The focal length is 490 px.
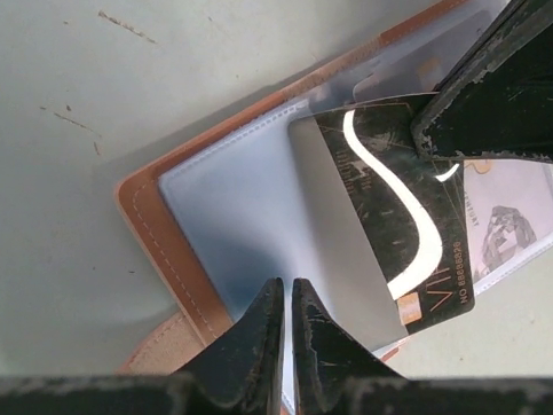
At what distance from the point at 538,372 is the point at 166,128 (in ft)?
0.675

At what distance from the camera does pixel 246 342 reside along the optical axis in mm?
93

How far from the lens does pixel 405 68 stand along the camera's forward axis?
168 millimetres

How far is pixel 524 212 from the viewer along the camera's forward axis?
199mm

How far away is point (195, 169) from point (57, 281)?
4.7cm

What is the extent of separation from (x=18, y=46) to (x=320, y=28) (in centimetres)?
8.6

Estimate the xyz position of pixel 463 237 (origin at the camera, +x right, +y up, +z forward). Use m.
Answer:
(0.065, -0.011, 0.170)

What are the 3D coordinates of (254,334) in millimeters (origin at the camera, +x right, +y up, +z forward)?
(-4, -25, 98)

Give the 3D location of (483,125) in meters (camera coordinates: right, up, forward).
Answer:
(0.058, 0.023, 0.136)

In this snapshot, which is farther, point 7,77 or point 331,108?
point 331,108

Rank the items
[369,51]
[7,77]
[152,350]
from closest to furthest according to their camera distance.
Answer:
[7,77]
[152,350]
[369,51]

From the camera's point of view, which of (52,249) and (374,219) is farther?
(374,219)

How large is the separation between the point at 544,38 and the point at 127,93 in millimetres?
105

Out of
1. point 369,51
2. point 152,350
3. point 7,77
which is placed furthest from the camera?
point 369,51

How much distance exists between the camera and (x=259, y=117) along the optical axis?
0.489 ft

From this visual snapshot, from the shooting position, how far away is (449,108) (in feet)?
0.449

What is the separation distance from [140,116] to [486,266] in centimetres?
14.3

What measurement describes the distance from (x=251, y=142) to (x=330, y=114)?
26 millimetres

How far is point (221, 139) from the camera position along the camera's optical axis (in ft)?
0.477

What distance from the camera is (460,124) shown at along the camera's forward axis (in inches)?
5.48

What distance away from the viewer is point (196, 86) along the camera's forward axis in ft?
0.468

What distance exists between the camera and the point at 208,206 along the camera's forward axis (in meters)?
0.144

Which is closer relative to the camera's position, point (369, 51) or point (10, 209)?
point (10, 209)
